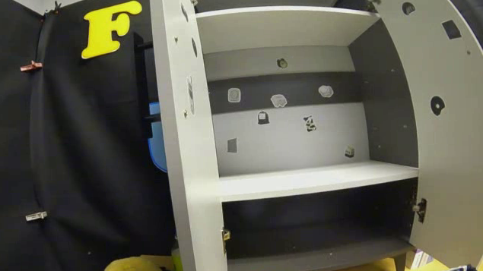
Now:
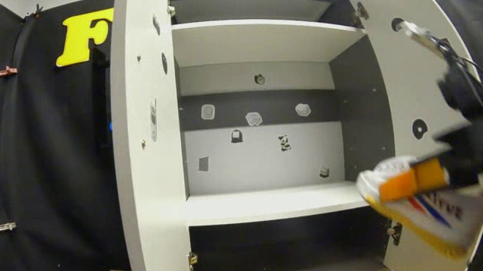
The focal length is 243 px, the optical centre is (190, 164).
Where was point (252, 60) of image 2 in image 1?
[274, 45]
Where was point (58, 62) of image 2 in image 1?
[84, 55]
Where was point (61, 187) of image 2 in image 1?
[93, 174]
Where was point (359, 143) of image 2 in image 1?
[381, 123]
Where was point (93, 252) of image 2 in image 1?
[123, 238]
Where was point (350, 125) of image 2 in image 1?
[372, 105]
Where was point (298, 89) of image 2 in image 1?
[320, 71]
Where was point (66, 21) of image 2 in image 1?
[87, 16]
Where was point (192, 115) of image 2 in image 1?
[219, 98]
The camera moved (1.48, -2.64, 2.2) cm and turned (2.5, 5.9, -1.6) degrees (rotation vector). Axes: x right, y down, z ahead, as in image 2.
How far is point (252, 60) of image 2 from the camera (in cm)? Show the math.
In image 1: (274, 45)
Lens distortion: too large to triangulate
Depth by eye ≈ 66.6 cm
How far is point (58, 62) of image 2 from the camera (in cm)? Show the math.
In image 1: (84, 55)
Lens distortion: too large to triangulate
Depth by eye ≈ 83.4 cm
